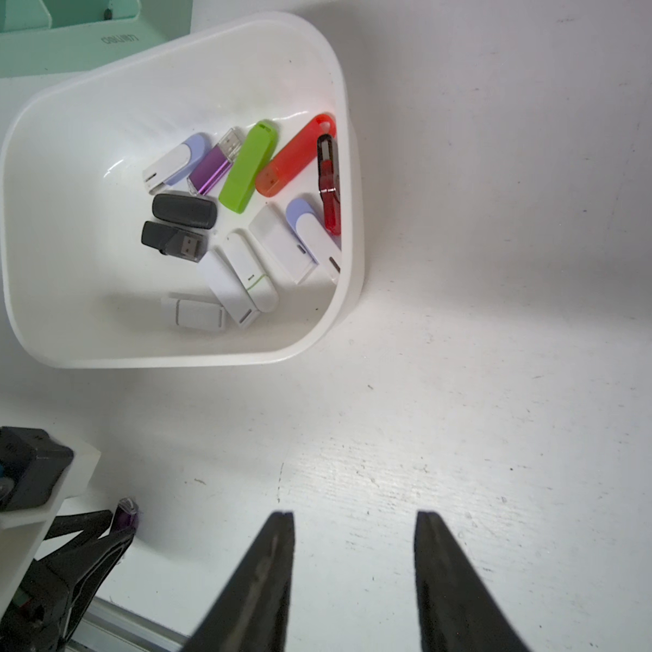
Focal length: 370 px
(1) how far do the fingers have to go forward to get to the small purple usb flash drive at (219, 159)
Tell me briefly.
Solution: 21.6 cm.
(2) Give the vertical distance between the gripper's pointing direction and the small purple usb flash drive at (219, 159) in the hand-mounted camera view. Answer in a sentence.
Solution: Moving 7.0 cm up aligns it.
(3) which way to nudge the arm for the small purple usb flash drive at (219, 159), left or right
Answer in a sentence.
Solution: For the small purple usb flash drive at (219, 159), it's left.
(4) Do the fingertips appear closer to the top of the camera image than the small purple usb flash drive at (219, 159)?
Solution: No.
